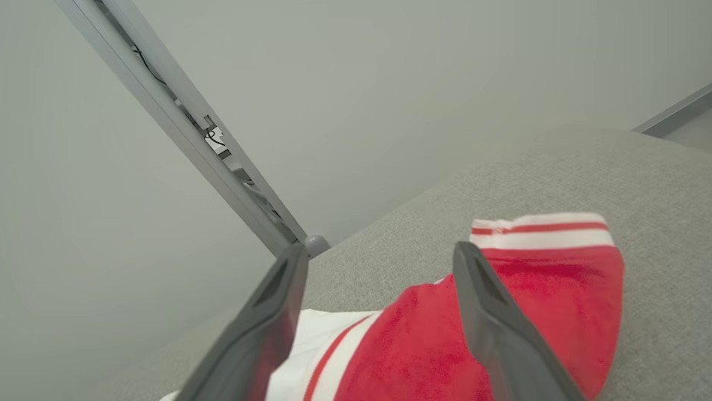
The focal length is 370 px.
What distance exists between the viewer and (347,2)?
0.511 metres

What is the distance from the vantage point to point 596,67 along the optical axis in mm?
621

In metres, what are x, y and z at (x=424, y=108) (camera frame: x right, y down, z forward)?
(0.112, -0.150, 0.599)

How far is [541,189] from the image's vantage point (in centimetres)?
28.3

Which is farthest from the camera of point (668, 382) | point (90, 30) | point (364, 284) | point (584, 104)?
point (584, 104)

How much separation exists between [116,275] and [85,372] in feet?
0.690

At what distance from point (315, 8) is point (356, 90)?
0.127 meters

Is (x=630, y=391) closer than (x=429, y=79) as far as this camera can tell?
Yes

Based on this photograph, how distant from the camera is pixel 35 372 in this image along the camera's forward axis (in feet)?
2.102

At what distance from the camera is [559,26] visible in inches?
22.71

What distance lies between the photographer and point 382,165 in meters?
0.631

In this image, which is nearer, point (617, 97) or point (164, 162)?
point (164, 162)

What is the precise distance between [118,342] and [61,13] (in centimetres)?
51.4

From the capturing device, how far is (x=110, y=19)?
475mm

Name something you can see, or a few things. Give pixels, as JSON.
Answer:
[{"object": "striped cuff", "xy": [541, 230]}]

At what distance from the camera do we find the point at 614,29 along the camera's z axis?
595 mm

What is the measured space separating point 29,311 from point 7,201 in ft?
0.619

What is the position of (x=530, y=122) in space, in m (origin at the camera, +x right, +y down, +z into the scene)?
(0.311, -0.140, 0.645)
